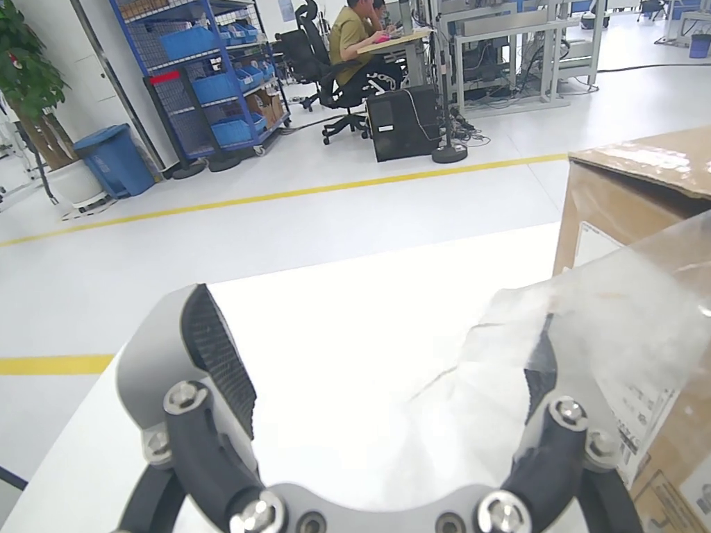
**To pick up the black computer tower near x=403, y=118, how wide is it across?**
Somewhere near 48.3 centimetres.

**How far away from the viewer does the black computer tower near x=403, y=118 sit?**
I'd say 237.0 centimetres.

